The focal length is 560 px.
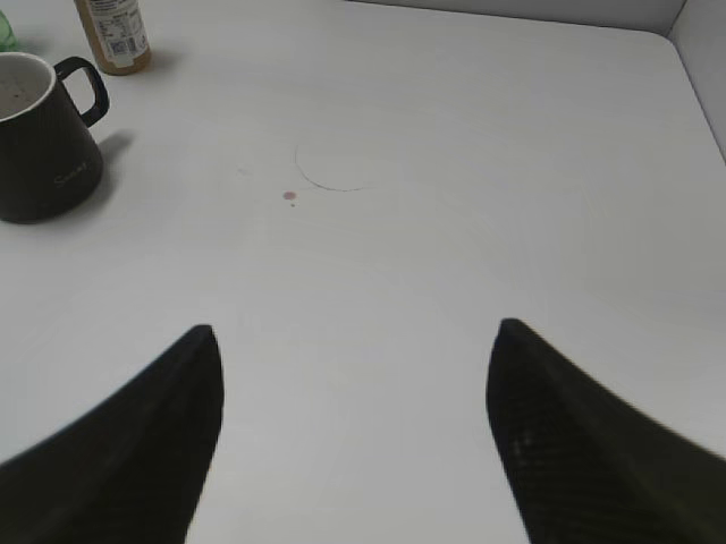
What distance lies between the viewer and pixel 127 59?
1.676 ft

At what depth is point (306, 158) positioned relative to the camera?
1.522ft

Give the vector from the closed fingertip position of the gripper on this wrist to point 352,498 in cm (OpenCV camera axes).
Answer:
(-0.6, 10.7, 17.8)

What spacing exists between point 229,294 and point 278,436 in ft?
0.345

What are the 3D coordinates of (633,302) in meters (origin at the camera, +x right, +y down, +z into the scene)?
(0.185, 0.035, 0.388)

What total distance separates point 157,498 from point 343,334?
0.278m

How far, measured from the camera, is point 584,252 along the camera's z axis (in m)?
0.414

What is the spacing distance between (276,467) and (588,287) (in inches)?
9.52

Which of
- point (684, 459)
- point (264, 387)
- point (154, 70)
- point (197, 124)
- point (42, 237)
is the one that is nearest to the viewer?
point (684, 459)

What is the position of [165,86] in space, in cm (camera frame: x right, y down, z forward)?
(-18.4, -15.2, 51.5)

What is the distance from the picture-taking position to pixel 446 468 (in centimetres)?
31.1

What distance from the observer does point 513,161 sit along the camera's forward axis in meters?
0.473

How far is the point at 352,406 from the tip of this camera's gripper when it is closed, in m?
0.220

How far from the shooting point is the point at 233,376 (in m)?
0.339

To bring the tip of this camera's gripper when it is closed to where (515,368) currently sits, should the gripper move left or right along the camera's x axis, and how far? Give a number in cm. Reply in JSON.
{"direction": "right", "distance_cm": 2.9}

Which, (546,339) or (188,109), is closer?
(546,339)

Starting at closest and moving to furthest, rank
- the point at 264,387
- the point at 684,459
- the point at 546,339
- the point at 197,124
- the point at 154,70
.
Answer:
the point at 684,459 → the point at 264,387 → the point at 546,339 → the point at 197,124 → the point at 154,70

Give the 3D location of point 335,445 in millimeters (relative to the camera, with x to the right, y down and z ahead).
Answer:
(-17, 110, 316)

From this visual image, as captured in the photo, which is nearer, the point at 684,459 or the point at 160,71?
the point at 684,459

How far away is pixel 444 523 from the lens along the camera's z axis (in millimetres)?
294

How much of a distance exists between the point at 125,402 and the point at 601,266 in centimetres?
38.2

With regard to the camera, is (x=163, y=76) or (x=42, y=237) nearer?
(x=42, y=237)

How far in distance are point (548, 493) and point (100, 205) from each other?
0.407 meters

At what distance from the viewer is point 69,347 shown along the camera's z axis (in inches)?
13.64

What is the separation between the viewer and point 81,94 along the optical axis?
1.645 ft

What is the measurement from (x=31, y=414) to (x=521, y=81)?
488mm

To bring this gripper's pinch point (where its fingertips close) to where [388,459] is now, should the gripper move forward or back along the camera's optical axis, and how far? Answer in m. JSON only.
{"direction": "forward", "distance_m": 0.192}
